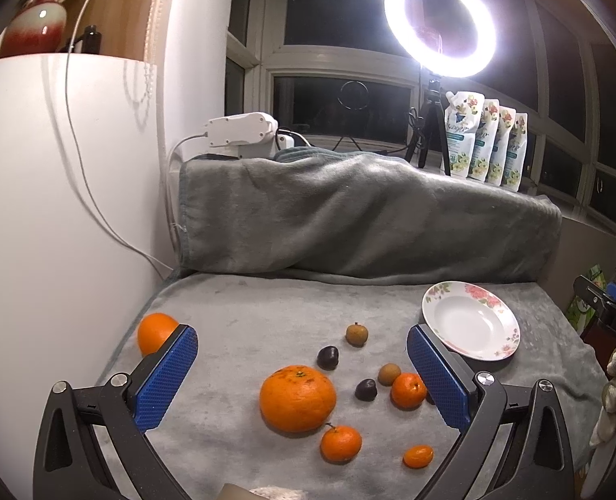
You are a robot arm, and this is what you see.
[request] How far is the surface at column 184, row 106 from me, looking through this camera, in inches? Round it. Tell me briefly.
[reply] 15 in.
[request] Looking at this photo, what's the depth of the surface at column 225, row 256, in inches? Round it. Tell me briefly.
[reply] That's 17 in.
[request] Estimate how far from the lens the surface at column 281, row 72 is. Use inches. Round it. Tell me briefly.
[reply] About 34 in.
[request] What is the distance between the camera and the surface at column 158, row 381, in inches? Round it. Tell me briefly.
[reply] The camera is 3 in from the surface at column 158, row 381.
